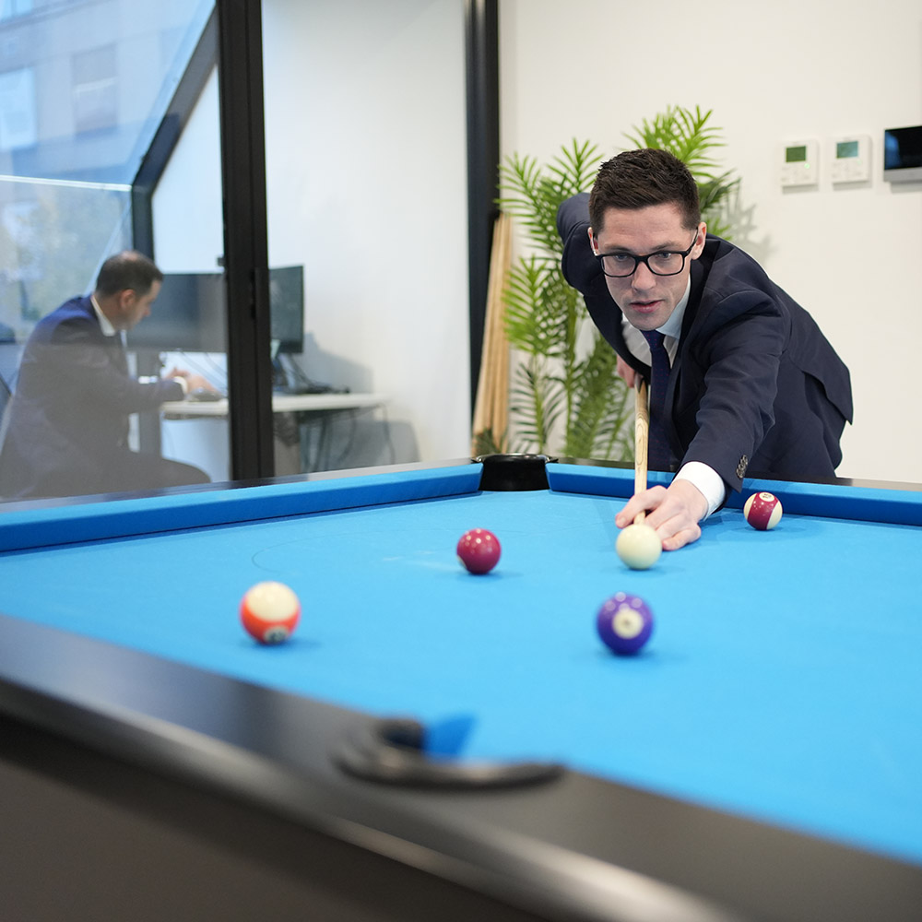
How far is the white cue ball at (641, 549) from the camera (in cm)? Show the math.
Opposite edges: (638, 523), (638, 570)
True size ≈ 6.7 cm
Size in the image = 570 - 523 = 47 px
Focal length ≈ 1060 px
Distance from the camera = focal length · true size / size in the image = 1060 · 6.7 / 47 = 151.1 cm
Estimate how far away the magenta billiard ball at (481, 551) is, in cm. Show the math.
Opposite edges: (478, 528), (478, 575)
True size ≈ 6.4 cm
Size in the image = 575 - 528 = 47 px
Distance from the camera = focal length · true size / size in the image = 1060 · 6.4 / 47 = 144.3 cm
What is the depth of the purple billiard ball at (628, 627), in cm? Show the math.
Opposite edges: (623, 592), (623, 656)
True size ≈ 6.1 cm
Size in the image = 656 - 592 = 64 px
Distance from the camera = focal length · true size / size in the image = 1060 · 6.1 / 64 = 101.0 cm
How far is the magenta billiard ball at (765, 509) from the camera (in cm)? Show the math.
Opposite edges: (762, 491), (762, 531)
True size ≈ 6.8 cm
Size in the image = 531 - 491 = 40 px
Distance from the camera = focal length · true size / size in the image = 1060 · 6.8 / 40 = 180.2 cm
